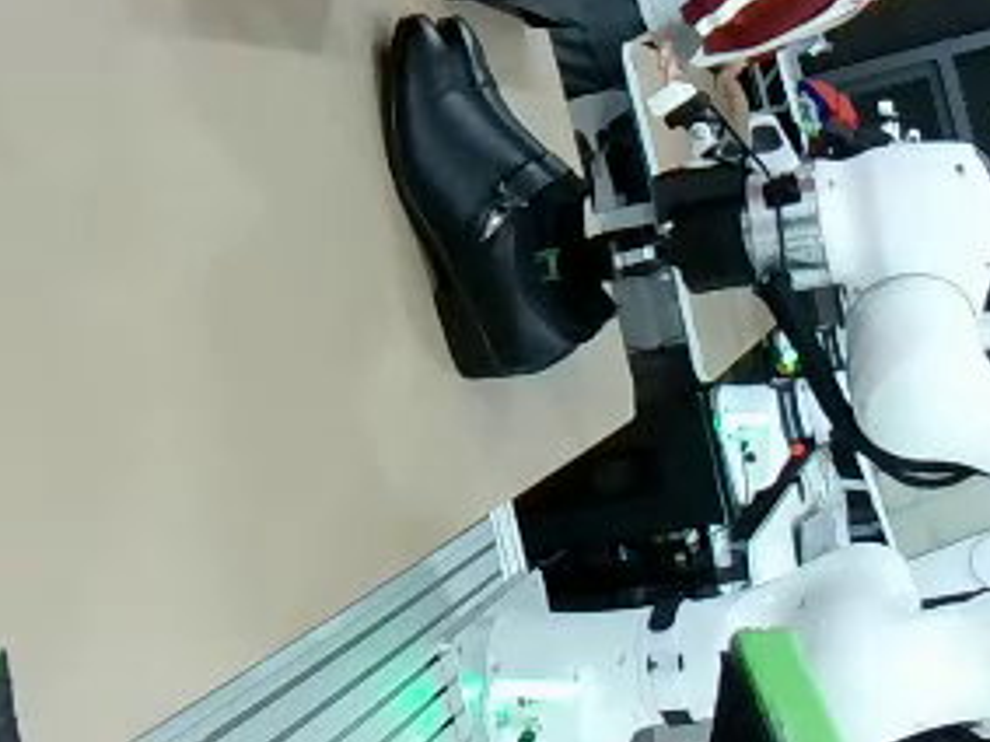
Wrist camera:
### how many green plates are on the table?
None, no green plates there

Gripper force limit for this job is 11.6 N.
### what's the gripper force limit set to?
11.6 N

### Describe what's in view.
A pair of black leather shoes sits near the edge of a tan tabletop, with white robot arms and cluttered equipment on the right.

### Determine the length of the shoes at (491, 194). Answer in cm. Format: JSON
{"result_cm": 26.7}

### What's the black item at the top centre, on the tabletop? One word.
Shoes

